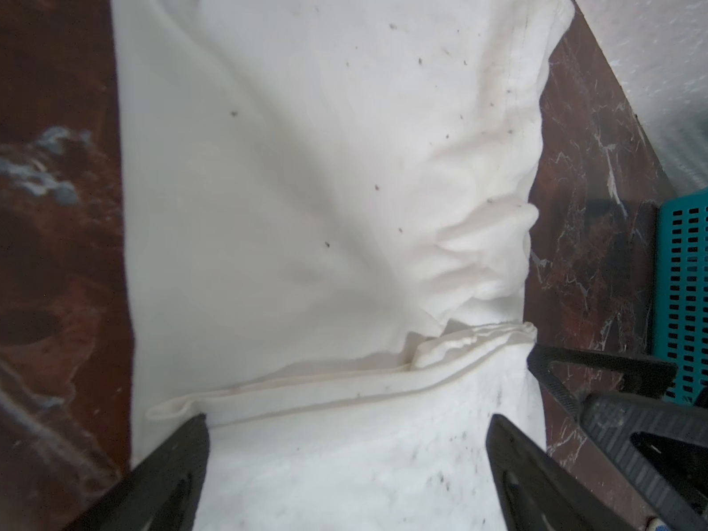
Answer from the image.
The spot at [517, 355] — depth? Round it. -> 0.19m
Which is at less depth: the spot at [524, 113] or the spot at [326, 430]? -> the spot at [326, 430]
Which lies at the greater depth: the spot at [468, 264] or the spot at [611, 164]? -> the spot at [611, 164]
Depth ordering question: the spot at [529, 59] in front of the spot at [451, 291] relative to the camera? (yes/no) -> no
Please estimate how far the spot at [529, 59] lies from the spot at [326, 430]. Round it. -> 0.20m
